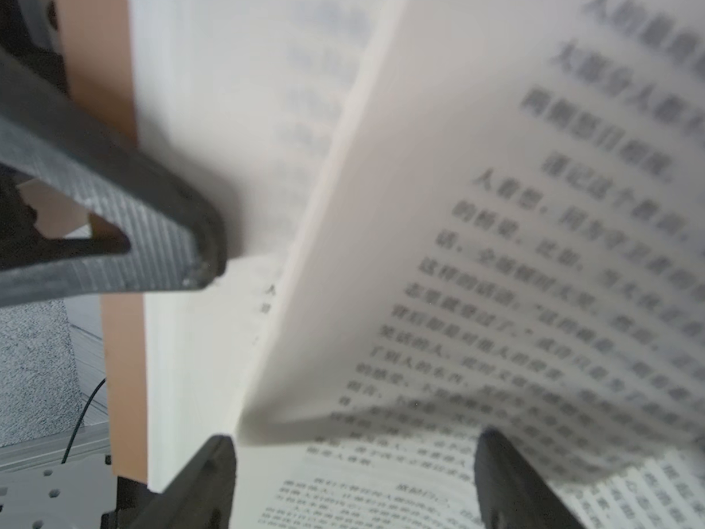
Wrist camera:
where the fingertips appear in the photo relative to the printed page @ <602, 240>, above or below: Below.
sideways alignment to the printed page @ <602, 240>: Right by 4.2 centimetres.
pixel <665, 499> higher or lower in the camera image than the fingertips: Lower.
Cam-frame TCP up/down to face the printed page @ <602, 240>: Up.
